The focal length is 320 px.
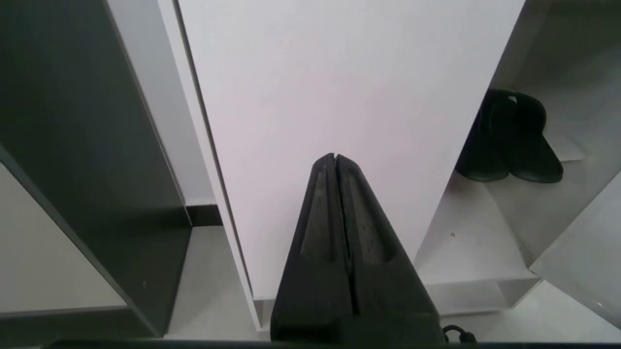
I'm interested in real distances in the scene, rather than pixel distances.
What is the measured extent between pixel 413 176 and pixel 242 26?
214mm

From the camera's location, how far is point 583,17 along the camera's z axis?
0.41 meters

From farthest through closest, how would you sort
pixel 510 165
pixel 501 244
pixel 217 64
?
pixel 501 244
pixel 510 165
pixel 217 64

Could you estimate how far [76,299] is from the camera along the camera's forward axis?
1.428 feet

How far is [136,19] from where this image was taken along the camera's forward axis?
43.8 centimetres

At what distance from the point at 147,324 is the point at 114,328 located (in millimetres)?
54

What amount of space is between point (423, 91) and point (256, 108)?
137mm

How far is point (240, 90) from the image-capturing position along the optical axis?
246 mm

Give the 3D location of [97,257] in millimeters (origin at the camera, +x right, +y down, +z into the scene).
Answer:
(-255, 94, 382)

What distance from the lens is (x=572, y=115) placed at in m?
0.43

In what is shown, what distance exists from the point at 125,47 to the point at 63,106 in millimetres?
171

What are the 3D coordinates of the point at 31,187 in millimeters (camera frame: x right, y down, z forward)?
(-260, 7, 296)

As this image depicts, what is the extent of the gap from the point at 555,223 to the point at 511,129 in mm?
163

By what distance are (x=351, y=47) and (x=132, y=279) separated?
1.430ft

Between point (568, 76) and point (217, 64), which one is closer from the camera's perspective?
point (217, 64)

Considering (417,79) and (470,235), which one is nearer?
(417,79)

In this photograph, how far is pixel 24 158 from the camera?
0.29m

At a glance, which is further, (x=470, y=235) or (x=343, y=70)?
(x=470, y=235)

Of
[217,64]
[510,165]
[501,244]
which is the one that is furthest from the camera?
[501,244]

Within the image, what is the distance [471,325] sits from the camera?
22.62 inches

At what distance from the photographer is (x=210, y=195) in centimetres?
67.1

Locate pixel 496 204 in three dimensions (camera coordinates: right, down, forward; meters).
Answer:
(0.353, 0.046, 0.594)

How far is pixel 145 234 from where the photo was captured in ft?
1.64
